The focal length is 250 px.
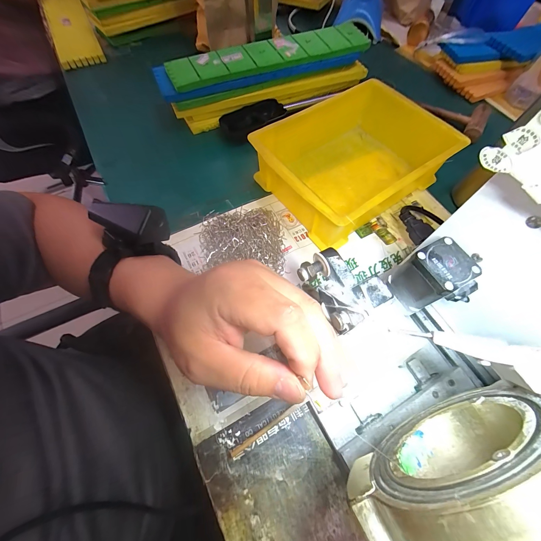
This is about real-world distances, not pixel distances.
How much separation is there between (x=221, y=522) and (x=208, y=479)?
0.107 ft

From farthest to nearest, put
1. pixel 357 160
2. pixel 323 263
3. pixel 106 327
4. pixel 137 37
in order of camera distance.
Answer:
pixel 137 37 → pixel 106 327 → pixel 357 160 → pixel 323 263

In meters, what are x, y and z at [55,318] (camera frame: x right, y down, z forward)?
(-0.365, 0.081, 0.425)

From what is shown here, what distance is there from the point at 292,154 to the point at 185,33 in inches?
18.18

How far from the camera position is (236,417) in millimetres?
248

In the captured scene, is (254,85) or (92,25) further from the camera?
(92,25)

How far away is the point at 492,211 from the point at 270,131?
0.857 ft

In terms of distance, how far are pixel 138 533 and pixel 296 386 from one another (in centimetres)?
26.6

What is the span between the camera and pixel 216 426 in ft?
0.804

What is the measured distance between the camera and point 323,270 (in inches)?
7.32

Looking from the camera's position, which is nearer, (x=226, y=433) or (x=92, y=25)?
(x=226, y=433)

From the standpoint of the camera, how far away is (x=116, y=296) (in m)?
0.210

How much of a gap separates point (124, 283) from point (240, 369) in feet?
0.437

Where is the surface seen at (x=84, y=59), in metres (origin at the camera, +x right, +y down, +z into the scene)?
(-0.360, -0.407, 0.483)

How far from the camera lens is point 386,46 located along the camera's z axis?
571mm

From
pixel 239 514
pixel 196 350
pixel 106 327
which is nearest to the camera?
pixel 196 350

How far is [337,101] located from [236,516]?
494 millimetres

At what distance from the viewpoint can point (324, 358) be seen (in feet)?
0.454

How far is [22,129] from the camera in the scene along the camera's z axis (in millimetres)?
758

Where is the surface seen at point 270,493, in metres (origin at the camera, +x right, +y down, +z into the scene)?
(0.000, 0.199, 0.223)

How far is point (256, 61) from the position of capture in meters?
0.393

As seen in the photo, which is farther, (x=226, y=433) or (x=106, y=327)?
(x=106, y=327)

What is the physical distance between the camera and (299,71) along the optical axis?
0.420 metres
